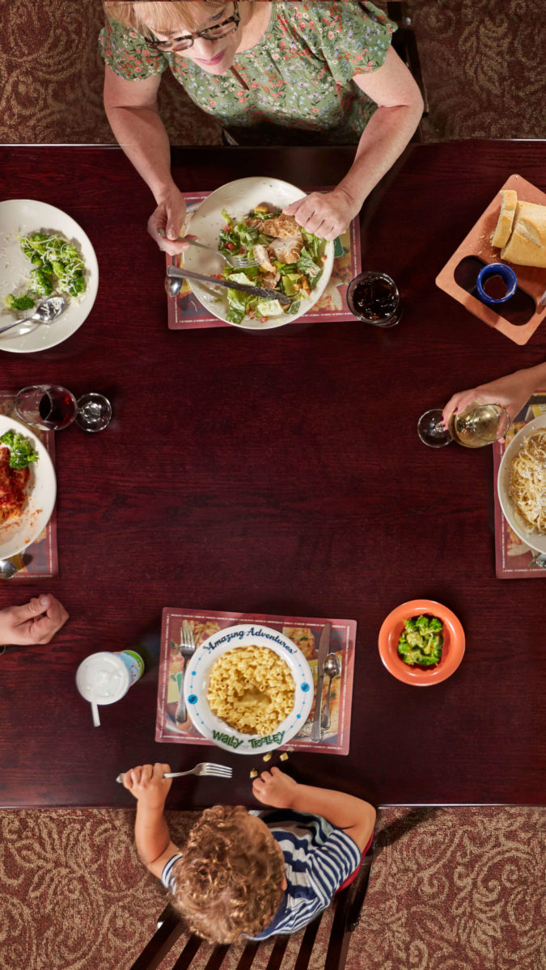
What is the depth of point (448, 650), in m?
1.546
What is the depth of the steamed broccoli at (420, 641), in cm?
155.3
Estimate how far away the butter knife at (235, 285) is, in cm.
154.5
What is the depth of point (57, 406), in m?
1.585
